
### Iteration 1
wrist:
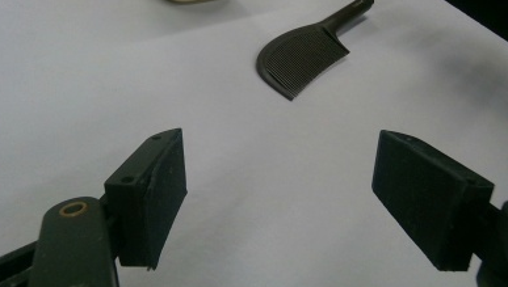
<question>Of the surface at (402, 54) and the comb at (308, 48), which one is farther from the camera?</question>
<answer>surface at (402, 54)</answer>
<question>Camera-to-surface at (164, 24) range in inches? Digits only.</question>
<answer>9.1</answer>

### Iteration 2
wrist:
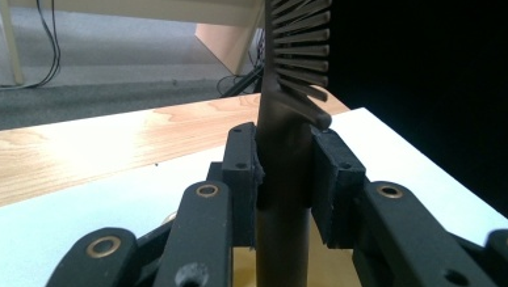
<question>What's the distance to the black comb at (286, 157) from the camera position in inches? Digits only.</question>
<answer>3.7</answer>
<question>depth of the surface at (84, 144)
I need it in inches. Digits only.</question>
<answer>11.0</answer>
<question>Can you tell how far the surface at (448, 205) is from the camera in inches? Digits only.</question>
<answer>15.1</answer>
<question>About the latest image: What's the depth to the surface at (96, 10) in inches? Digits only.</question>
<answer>47.5</answer>
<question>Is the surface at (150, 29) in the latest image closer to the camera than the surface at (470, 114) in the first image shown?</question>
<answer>No.</answer>
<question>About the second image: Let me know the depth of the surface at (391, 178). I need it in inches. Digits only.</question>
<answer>15.2</answer>
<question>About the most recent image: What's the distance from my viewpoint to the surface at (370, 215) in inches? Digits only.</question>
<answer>2.8</answer>
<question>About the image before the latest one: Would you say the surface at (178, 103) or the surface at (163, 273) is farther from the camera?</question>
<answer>surface at (178, 103)</answer>
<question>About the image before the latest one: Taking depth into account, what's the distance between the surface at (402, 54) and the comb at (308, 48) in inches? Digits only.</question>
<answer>5.5</answer>
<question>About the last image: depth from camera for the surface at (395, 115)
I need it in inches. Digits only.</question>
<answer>44.6</answer>
